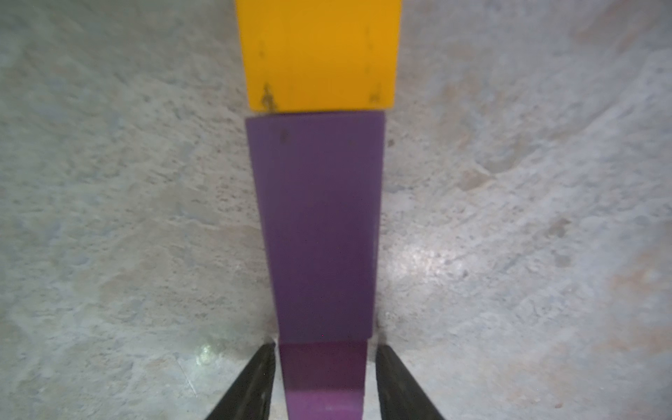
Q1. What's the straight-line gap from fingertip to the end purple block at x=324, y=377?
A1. approximately 16 mm

